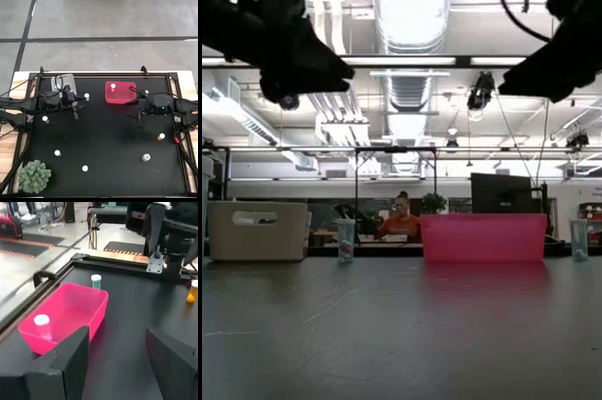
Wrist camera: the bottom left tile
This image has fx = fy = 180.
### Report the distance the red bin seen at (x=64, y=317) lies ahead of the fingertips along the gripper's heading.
32.0 centimeters.

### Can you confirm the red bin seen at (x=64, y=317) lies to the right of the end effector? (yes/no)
No.

